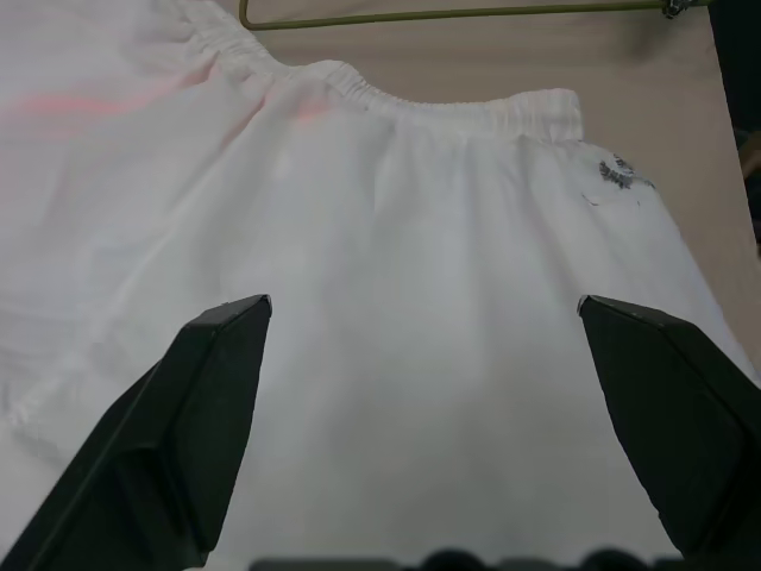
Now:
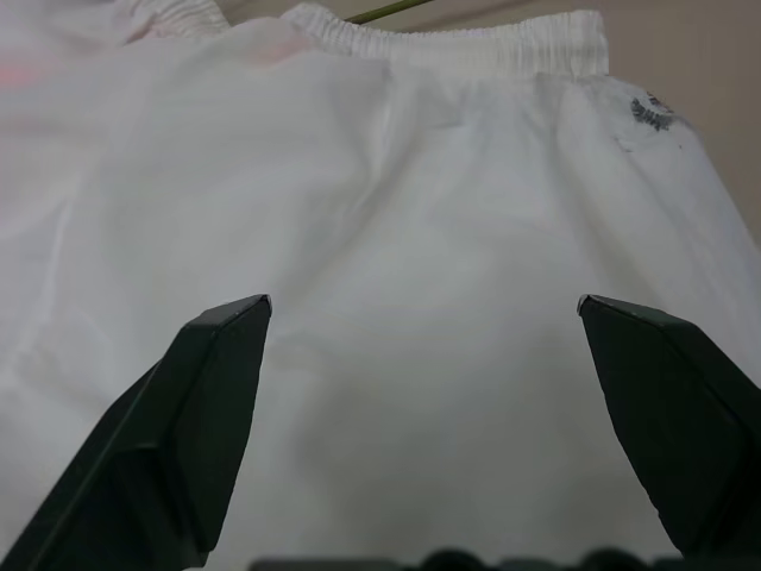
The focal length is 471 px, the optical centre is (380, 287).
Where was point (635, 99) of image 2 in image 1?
[602, 161]
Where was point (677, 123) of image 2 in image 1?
[637, 182]
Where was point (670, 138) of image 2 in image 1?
[630, 195]
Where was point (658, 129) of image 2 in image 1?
[621, 187]
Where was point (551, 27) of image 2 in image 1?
[533, 100]
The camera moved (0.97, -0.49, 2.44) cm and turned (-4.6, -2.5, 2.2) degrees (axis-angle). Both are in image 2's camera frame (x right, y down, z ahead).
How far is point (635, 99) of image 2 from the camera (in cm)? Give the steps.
Same point in image 1: (602, 161)
Lens distortion: small
Corrected for the turn = (602, 161) rotated by (4.6, 2.5, -2.2) degrees = (628, 107)
Parallax in y = 107 − 99 = 8 px, too small to triangulate
Depth by eye ≈ 17.8 cm
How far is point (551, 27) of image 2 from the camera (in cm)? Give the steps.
Same point in image 1: (533, 100)
Lens distortion: small
Corrected for the turn = (533, 100) rotated by (4.6, 2.5, -2.2) degrees = (554, 45)
Parallax in y = 45 − 27 = 18 px
Pixels from centre = 45 − 287 = -242 px
Depth = (focal length × move down − pixels from centre × move ahead) ÷ parallax = (471 × (-0.49) − (-242) × 2.44) ÷ 18 = (-230.79 − (-590.48)) ÷ 18 = 359.69 ÷ 18 = 20.0 cm
